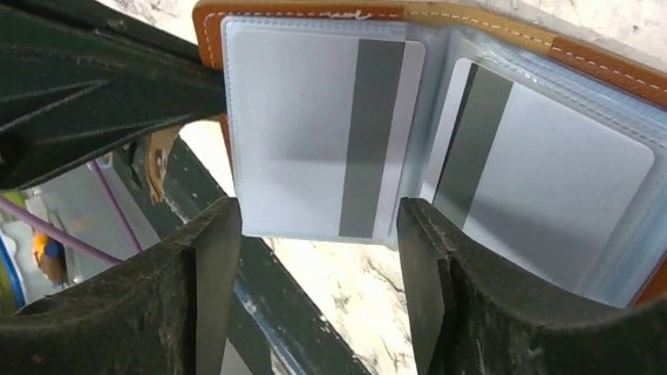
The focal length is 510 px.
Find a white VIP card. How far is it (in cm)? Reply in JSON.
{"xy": [535, 175], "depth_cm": 13.5}
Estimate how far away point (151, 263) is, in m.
0.093
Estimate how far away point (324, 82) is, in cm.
14.5
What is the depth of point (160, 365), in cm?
8.3
